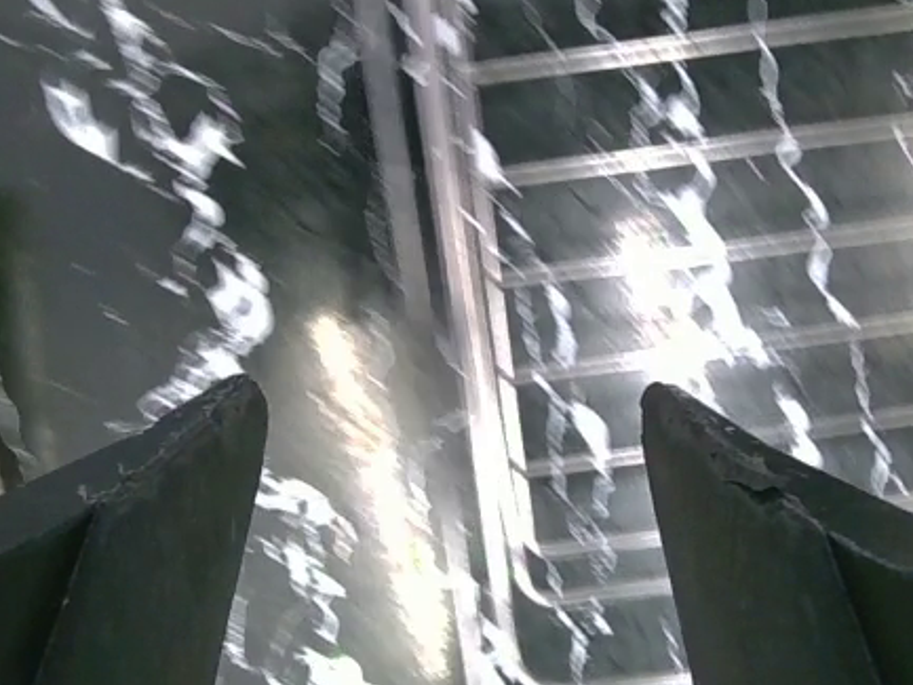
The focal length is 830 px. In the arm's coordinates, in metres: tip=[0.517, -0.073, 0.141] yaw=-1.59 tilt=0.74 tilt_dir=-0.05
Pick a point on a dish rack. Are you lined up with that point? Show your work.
Dish rack: at (751, 163)
Going straight down, the gripper lands at: (451, 299)
Offset right in the picture ≈ 0.097 m
Offset up in the picture ≈ 0.046 m
Picture right, in the arm's axes = (cos(yaw), sin(yaw)) = (cos(-1.59), sin(-1.59)) = (-0.019, -1.000)
Picture up, in the arm's axes = (-sin(yaw), cos(yaw)) = (1.000, -0.019)
Move = offset right × picture right + offset up × picture up = 0.097 × (-0.019, -1.000) + 0.046 × (1.000, -0.019) = (0.044, -0.098) m
New position = tip + move = (0.517, -0.073) + (0.044, -0.098) = (0.561, -0.171) m
Length of the move = √(0.044² + (-0.098)²) = 0.107 m
Lined up (within 0.02 m)? 0.107 ≥ 0.02, so no
